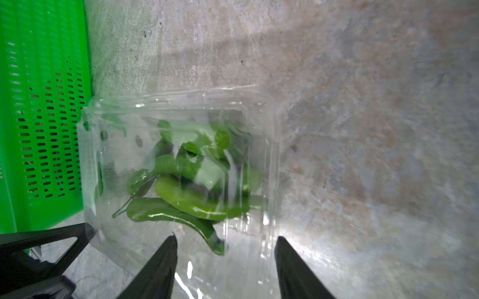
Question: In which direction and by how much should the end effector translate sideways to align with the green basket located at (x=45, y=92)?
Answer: Left by 222 mm.

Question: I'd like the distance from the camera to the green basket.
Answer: 201 mm.

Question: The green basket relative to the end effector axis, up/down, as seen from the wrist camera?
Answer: Up by 55 mm.

